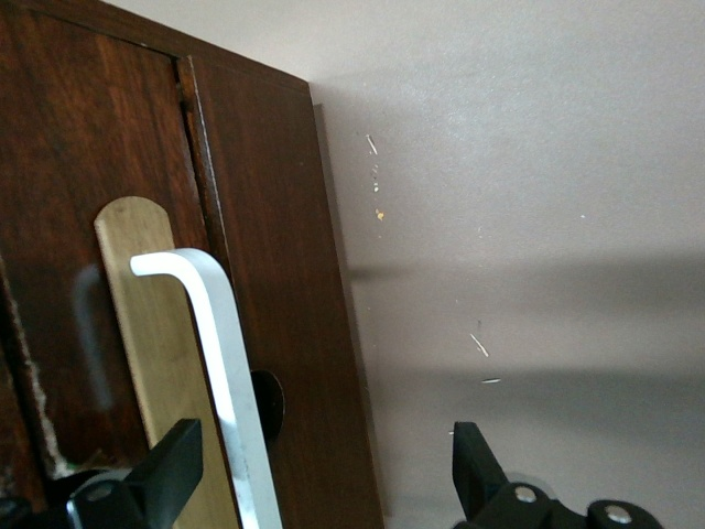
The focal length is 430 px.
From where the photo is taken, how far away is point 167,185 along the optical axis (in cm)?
17.6

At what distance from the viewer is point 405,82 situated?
25.3 cm

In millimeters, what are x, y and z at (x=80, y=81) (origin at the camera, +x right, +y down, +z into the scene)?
(-96, -66, 148)

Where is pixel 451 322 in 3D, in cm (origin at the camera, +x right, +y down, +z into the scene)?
(6.0, 3.3, 26.9)

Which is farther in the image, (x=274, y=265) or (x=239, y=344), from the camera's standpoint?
(x=274, y=265)

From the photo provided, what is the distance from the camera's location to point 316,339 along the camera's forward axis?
254 millimetres

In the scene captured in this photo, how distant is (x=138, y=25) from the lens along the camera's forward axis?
0.560ft

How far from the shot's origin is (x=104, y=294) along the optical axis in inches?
5.73

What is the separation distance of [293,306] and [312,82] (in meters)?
0.150

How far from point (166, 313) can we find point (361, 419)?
17.6cm

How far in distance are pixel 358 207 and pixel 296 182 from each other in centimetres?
4.8

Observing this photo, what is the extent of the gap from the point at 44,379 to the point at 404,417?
0.223 metres

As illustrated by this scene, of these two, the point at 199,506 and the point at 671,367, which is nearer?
the point at 199,506

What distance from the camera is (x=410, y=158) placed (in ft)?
0.855

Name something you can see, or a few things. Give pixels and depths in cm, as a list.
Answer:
- handle [221, 364]: 14.4 cm

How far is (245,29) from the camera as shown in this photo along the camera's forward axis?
29.2 centimetres

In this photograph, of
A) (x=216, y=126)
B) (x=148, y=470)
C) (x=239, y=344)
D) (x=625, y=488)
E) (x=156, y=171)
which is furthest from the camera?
(x=625, y=488)

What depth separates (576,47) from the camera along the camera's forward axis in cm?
21.5
